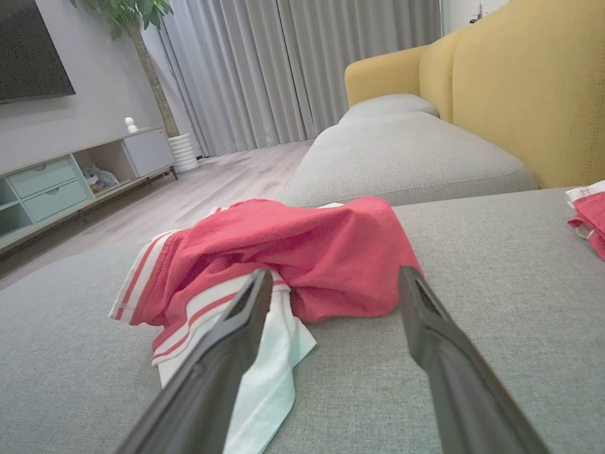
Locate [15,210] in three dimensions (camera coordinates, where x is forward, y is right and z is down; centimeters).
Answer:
(184.9, -161.0, -8.8)

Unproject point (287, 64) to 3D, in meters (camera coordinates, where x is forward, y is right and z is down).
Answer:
(3.550, -0.158, -1.770)

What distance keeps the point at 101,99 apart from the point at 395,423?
343.6 centimetres

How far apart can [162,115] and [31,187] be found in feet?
5.927

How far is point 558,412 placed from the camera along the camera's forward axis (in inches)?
5.43

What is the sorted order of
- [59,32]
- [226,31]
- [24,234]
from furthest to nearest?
[226,31] > [59,32] > [24,234]

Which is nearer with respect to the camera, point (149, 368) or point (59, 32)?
point (149, 368)

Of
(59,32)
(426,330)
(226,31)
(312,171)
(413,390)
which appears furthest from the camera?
(226,31)

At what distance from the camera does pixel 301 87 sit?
3.609 m

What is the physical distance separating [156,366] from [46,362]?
123mm

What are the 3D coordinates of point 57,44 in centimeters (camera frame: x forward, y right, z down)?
(255.4, -185.9, -138.7)

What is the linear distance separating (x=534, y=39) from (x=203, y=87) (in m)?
3.834

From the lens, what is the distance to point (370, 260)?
21.3 cm

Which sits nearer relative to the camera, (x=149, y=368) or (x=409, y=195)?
(x=149, y=368)

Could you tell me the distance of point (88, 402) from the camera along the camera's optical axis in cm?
22.4

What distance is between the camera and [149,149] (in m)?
2.837

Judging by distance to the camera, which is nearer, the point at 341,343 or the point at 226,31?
the point at 341,343

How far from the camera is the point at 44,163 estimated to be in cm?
199.4

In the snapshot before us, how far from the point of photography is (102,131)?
2820 millimetres

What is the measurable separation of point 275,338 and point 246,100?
3.969 meters

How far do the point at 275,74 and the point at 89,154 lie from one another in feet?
6.662

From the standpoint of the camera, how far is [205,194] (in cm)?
238.0

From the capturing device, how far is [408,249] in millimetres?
226
